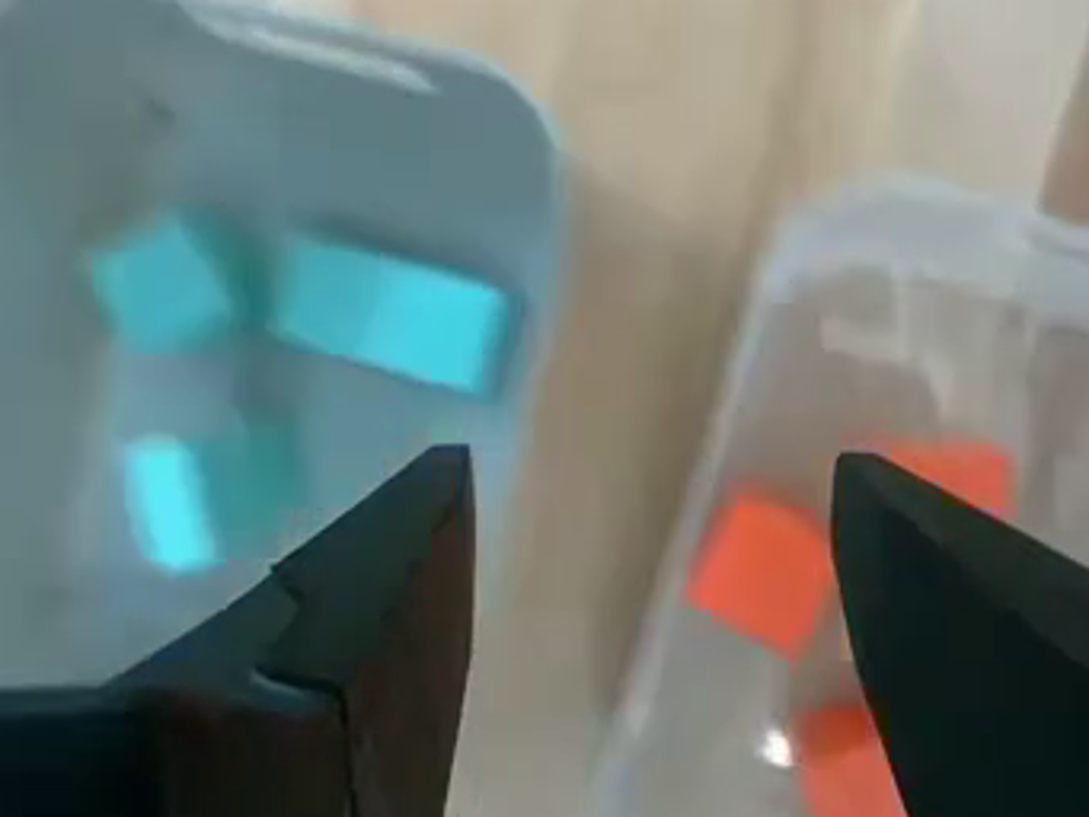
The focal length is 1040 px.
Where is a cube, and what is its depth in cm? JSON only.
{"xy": [170, 279], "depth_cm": 26.7}
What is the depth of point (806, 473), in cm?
28.1
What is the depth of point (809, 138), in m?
0.279
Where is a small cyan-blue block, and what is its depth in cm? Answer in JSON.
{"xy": [212, 489], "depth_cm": 24.2}
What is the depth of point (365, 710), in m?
0.067
